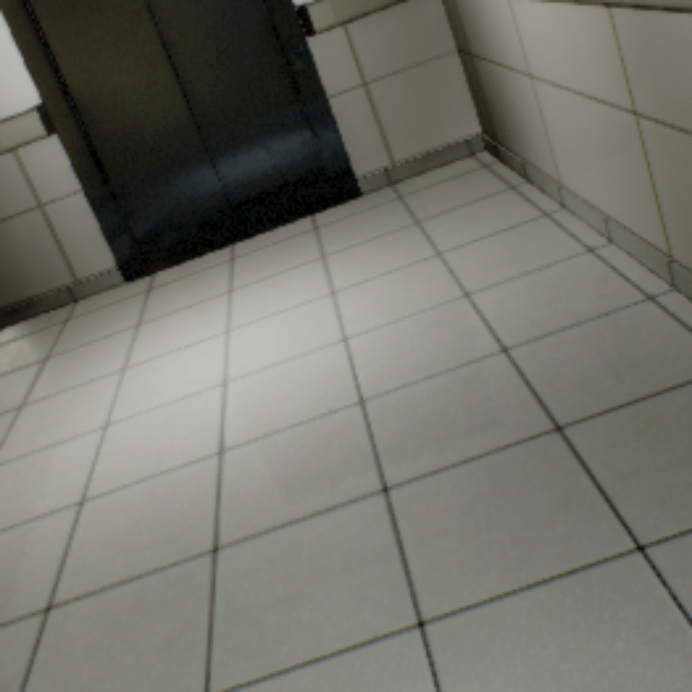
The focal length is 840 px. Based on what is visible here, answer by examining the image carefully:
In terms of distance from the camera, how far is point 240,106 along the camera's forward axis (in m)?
4.72

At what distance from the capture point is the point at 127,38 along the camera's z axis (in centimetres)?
448

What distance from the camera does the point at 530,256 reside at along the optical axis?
3.40m

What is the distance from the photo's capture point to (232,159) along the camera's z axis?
4.85 metres

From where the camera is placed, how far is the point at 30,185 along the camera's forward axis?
4.67 meters

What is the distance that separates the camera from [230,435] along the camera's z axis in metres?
2.96

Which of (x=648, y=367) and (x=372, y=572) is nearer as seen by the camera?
(x=372, y=572)

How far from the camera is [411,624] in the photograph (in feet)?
6.45

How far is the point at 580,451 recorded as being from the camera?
7.47 feet

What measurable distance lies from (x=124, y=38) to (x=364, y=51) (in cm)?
135

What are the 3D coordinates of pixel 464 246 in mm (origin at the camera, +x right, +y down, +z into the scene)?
(513, -463, 3721)

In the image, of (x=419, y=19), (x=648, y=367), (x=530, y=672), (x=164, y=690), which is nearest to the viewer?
(x=530, y=672)

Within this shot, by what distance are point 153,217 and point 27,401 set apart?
1.52 metres

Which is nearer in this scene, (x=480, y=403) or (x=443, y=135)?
(x=480, y=403)

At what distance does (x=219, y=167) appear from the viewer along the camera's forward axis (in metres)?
4.86

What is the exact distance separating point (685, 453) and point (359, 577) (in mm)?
841

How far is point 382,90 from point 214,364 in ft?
6.75

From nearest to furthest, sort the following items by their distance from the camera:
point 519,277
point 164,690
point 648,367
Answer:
point 164,690, point 648,367, point 519,277

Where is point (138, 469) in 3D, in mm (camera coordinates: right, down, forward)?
(-726, 405, 2965)

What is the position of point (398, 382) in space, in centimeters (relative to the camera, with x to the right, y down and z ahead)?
(17, 10, 288)

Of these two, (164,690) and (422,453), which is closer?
(164,690)

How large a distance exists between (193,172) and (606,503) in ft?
11.3

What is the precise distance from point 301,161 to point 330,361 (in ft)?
6.81
